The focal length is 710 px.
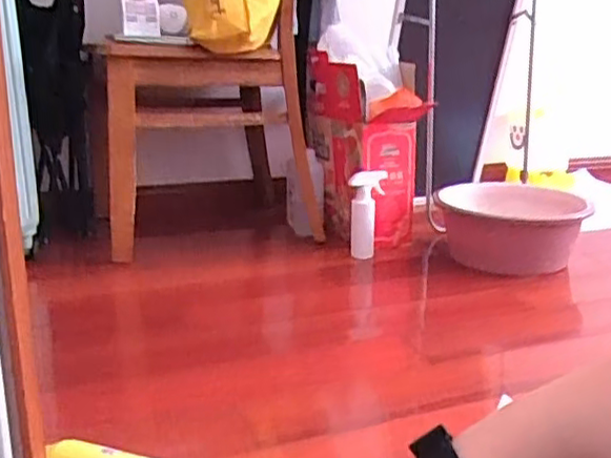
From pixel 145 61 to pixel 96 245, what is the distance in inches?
20.35

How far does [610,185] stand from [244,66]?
1.386m

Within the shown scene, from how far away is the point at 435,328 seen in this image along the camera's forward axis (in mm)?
1195

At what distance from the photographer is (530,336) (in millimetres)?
1159

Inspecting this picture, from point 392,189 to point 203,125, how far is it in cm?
45.7

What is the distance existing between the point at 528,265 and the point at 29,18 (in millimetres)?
1232

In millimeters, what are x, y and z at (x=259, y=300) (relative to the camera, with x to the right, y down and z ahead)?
(-85, 133, 1318)

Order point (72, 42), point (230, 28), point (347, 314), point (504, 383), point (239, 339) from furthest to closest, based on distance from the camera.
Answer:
point (72, 42) > point (230, 28) > point (347, 314) > point (239, 339) > point (504, 383)

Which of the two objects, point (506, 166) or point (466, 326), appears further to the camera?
point (506, 166)

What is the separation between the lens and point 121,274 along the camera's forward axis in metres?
1.461

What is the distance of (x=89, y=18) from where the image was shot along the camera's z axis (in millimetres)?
1590

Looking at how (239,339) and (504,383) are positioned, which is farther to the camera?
(239,339)

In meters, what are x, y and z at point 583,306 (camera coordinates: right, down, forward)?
(0.513, 0.143, 1.288)

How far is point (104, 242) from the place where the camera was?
1.842 meters

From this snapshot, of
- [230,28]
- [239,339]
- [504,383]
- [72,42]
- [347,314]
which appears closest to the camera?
[504,383]

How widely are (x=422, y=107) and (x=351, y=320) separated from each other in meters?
0.549

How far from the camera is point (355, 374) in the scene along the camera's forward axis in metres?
1.038

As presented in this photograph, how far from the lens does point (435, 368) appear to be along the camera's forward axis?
41.22 inches

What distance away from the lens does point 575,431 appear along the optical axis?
1.044 feet

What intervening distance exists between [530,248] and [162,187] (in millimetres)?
1065

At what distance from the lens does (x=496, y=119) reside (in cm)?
208.3

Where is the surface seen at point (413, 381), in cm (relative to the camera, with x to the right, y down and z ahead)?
(15.4, 21.8, 100.4)

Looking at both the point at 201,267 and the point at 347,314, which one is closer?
the point at 347,314
